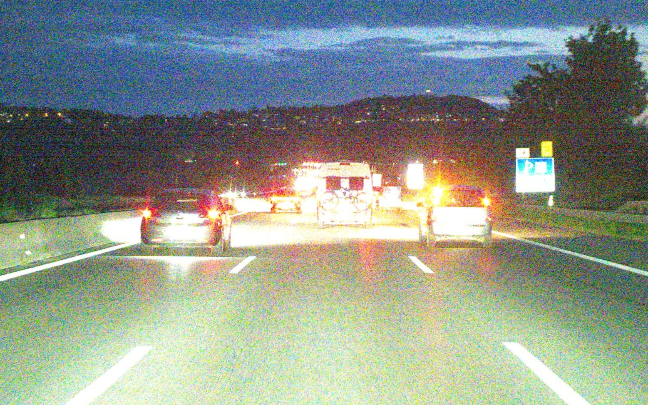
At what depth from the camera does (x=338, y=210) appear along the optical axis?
5059 centimetres

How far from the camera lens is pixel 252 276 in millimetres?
24583

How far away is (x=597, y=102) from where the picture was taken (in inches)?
3147

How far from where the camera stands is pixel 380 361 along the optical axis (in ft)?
41.5

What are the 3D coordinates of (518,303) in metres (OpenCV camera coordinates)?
(2.61, 1.35, 19.11)

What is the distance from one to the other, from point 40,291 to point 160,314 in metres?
4.00

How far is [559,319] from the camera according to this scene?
1695 centimetres

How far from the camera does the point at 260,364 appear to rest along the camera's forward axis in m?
12.4

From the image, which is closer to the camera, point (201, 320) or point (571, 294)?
point (201, 320)

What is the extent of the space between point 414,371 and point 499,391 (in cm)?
134

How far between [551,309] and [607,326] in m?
2.10

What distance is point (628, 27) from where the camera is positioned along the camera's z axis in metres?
78.9

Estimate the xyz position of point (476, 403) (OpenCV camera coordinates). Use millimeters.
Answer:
(1093, 1431, 10213)

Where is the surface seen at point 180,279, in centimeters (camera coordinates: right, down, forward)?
(-232, 124, 2313)

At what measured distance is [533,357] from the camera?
42.8 feet

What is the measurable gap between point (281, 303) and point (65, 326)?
396 centimetres

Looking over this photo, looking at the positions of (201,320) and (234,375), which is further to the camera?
(201,320)

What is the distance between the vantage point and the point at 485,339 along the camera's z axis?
14529 mm

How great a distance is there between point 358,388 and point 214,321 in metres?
5.57

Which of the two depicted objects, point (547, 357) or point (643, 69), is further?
point (643, 69)

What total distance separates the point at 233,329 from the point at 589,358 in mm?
4060

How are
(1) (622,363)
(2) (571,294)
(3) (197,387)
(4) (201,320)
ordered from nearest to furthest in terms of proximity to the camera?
(3) (197,387) < (1) (622,363) < (4) (201,320) < (2) (571,294)

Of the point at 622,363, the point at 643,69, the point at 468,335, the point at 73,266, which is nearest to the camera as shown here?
the point at 622,363
